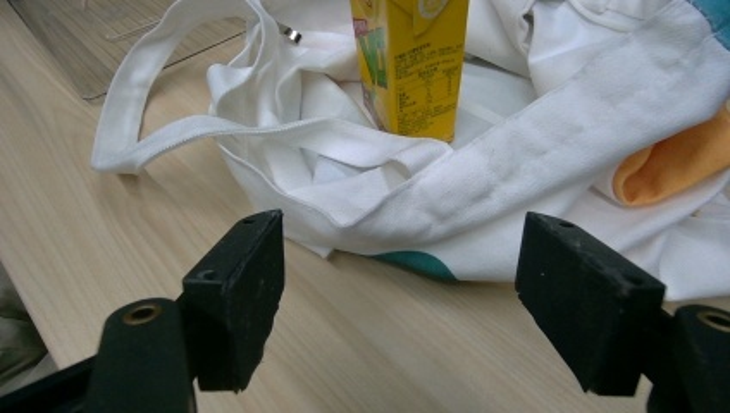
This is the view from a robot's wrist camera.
Q1. Any upright yellow drink carton in view?
A1. Yes.

Q2. Distance of the crumpled white cloth bag located at x=517, y=172 from the lens, in mm? Just the number.
A2. 165

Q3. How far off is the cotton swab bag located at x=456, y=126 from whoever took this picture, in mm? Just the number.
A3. Not in the image.

